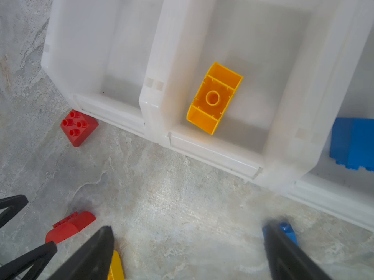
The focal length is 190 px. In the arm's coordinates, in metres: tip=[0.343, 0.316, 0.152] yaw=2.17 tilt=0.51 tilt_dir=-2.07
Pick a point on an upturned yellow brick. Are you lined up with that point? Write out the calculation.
Upturned yellow brick: pixel (213, 98)
Where the gripper would land: (215, 172)
Error right in the image ≈ 0.003 m
Error up in the image ≈ 0.078 m
Image right, in the arm's axes = (cos(yaw), sin(yaw)) = (cos(2.17), sin(2.17)) = (-0.564, 0.826)
Image up, in the arm's axes = (-sin(yaw), cos(yaw)) = (-0.826, -0.564)
Move = error right × image right + error up × image up = 0.003 × (-0.564, 0.826) + 0.078 × (-0.826, -0.564) = (-0.066, -0.042) m
Target = tip + move = (0.343, 0.316) + (-0.066, -0.042) = (0.277, 0.274) m
Length of the move = √((-0.066)² + (-0.042)²) = 0.078 m
Lined up (within 0.02 m)? 0.078 ≥ 0.02, so no
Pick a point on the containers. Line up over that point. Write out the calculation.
Containers: pixel (156, 85)
Where the gripper would land: (215, 172)
Error right in the image ≈ -0.040 m
Error up in the image ≈ 0.084 m
Image right, in the arm's axes = (cos(yaw), sin(yaw)) = (cos(2.17), sin(2.17)) = (-0.564, 0.826)
Image up, in the arm's axes = (-sin(yaw), cos(yaw)) = (-0.826, -0.564)
Move = error right × image right + error up × image up = -0.040 × (-0.564, 0.826) + 0.084 × (-0.826, -0.564) = (-0.047, -0.080) m
Target = tip + move = (0.343, 0.316) + (-0.047, -0.080) = (0.296, 0.236) m
Length of the move = √((-0.047)² + (-0.080)²) = 0.093 m
Lined up to begin with (within 0.02 m)? 0.093 ≥ 0.02, so no
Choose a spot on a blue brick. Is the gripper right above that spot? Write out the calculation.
Blue brick: pixel (363, 142)
Where the gripper would land: (215, 172)
Error right in the image ≈ 0.129 m
Error up in the image ≈ 0.039 m
Image right, in the arm's axes = (cos(yaw), sin(yaw)) = (cos(2.17), sin(2.17)) = (-0.564, 0.826)
Image up, in the arm's axes = (-sin(yaw), cos(yaw)) = (-0.826, -0.564)
Move = error right × image right + error up × image up = 0.129 × (-0.564, 0.826) + 0.039 × (-0.826, -0.564) = (-0.105, 0.085) m
Target = tip + move = (0.343, 0.316) + (-0.105, 0.085) = (0.238, 0.401) m
Length of the move = √((-0.105)² + 0.085²) = 0.135 m
Lined up (within 0.02 m)? 0.135 ≥ 0.02, so no
